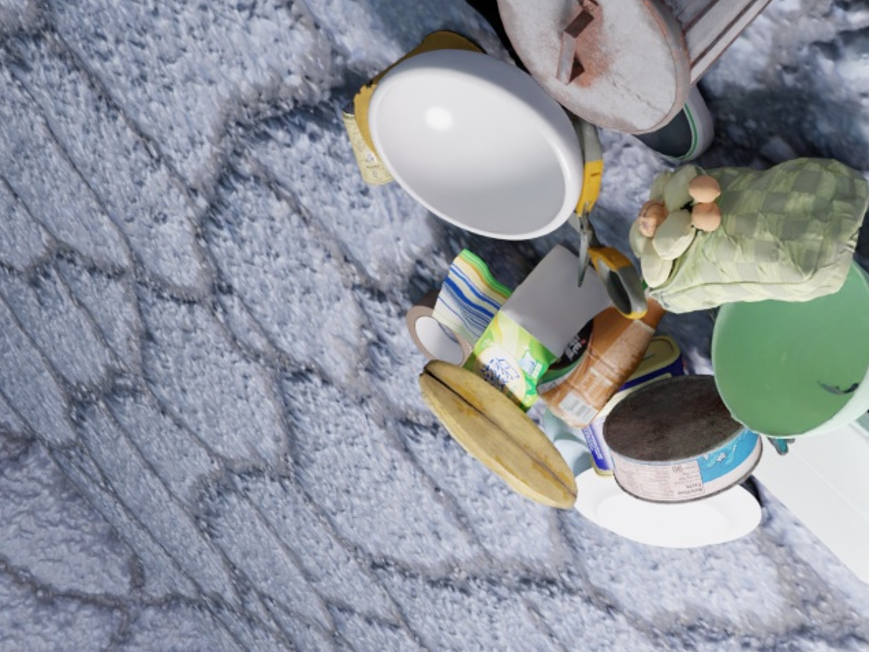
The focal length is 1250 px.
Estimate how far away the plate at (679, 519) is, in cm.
122.8
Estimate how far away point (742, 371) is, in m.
1.014
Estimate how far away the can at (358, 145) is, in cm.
121.2
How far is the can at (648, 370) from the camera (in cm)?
114.6
